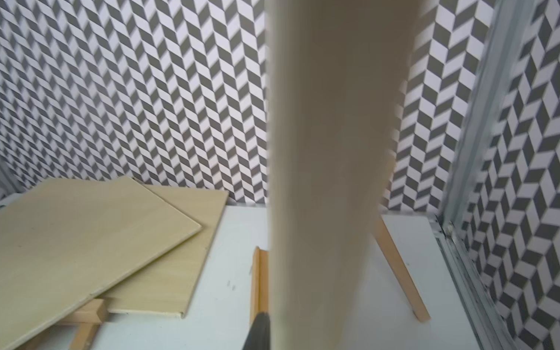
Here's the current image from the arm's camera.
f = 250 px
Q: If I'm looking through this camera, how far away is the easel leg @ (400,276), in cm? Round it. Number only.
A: 39
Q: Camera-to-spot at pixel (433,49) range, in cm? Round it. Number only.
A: 39
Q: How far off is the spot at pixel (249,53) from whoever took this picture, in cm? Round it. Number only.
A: 42
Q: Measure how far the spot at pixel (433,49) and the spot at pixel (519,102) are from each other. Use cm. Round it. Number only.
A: 13
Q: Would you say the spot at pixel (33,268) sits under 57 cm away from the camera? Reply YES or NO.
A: YES
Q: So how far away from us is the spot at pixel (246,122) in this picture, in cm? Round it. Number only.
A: 49
